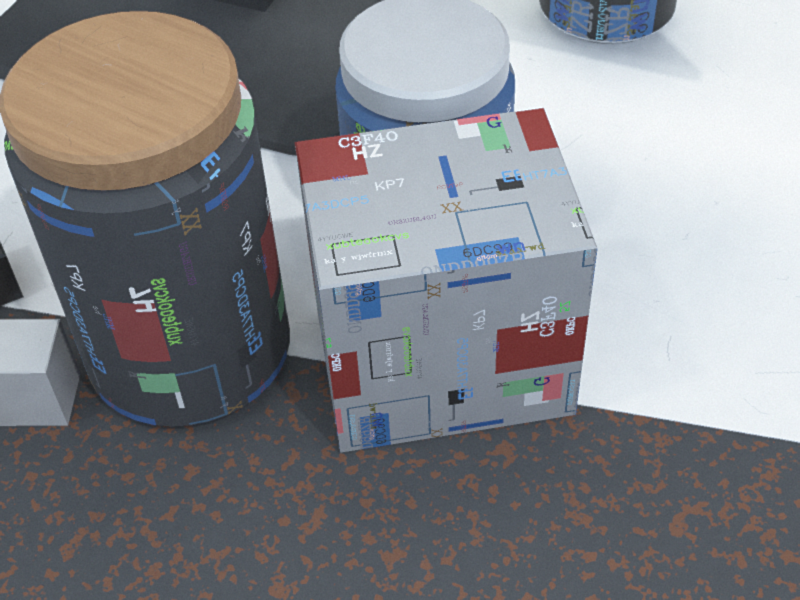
<question>The surface at (x=481, y=70) or the jar at (x=151, y=212): which one is farther away from the camera? Answer in a sentence.</question>
<answer>The surface at (x=481, y=70) is farther.</answer>
<question>Where along the depth axis is the box at (x=447, y=276), counting from the camera? Answer in a sentence.</question>
<answer>It's roughly 40.8 centimeters from the lens.</answer>
<question>In terms of depth, which comes first from the camera: the surface at (x=422, y=134) or the surface at (x=28, y=23)? Answer in a sentence.</question>
<answer>It's the surface at (x=422, y=134).</answer>
